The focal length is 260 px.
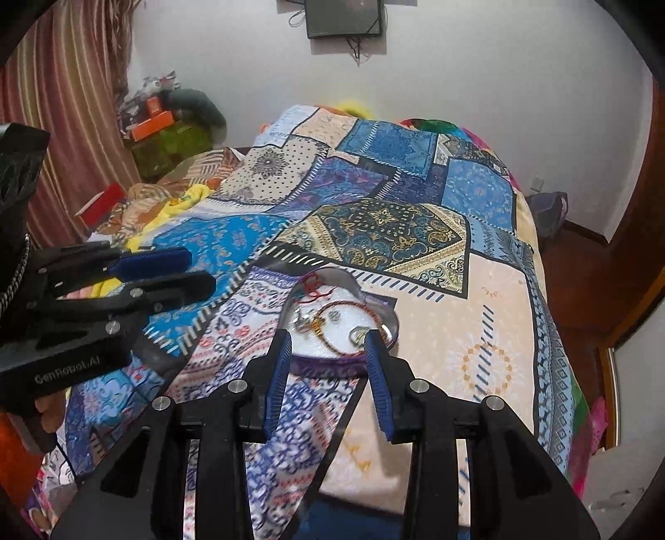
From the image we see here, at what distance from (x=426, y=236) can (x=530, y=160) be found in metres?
1.473

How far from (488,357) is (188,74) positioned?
2.135m

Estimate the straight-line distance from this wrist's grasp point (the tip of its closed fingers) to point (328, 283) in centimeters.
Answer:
11.7

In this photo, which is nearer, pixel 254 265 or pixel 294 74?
pixel 254 265

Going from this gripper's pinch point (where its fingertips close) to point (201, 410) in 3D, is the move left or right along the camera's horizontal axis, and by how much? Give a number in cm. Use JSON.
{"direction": "left", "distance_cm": 4.0}

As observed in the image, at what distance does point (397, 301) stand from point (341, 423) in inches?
5.19

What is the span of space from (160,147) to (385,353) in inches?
67.75

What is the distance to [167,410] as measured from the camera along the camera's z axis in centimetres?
6.1

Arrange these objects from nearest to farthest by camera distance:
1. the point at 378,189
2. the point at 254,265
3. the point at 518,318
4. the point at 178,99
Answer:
the point at 518,318, the point at 254,265, the point at 378,189, the point at 178,99

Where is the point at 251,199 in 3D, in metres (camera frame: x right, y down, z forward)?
(-0.162, -0.171, 0.549)

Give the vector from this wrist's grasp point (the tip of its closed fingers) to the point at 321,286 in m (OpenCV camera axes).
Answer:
(-0.003, -0.025, 0.112)

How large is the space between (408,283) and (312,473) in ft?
0.668

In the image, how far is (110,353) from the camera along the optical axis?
65 mm

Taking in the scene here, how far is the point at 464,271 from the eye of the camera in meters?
0.268

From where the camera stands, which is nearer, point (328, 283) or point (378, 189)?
point (328, 283)

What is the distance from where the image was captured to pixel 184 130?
4.200ft

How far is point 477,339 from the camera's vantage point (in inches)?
8.20

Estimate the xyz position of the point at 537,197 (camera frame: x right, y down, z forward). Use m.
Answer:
(1.209, -0.437, 1.027)

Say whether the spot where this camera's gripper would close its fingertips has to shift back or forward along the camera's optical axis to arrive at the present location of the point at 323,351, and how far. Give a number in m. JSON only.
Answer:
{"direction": "forward", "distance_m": 0.061}

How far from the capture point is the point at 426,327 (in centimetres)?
22.5

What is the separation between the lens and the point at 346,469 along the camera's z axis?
13.6 cm

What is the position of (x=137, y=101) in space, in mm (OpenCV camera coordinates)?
(-1271, -1189, 1097)

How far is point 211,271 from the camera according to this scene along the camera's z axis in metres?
0.318

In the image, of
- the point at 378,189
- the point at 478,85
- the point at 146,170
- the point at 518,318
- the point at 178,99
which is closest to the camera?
the point at 518,318

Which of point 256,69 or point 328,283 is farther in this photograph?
point 256,69

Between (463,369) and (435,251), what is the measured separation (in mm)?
152

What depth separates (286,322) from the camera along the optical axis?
0.669 feet
